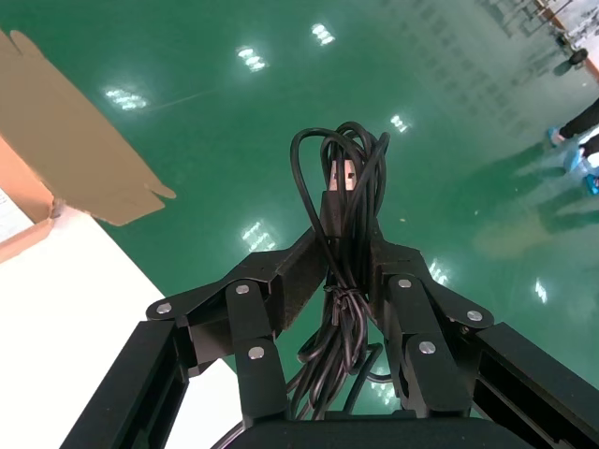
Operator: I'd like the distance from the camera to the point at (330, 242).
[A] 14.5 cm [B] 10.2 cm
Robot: [A]
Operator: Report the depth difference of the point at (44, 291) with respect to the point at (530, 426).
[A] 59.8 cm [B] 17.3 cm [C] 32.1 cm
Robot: [C]
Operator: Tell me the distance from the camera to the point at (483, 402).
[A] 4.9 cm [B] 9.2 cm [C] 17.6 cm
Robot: [B]
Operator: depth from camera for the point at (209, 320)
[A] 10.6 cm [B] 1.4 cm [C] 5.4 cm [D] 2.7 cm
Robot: [A]
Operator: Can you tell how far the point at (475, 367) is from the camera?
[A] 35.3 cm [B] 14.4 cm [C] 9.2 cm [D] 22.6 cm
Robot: [C]
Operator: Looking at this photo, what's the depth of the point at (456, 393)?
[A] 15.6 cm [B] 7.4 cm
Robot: [B]
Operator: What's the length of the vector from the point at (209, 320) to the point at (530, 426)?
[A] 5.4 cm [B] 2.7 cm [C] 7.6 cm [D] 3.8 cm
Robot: [C]
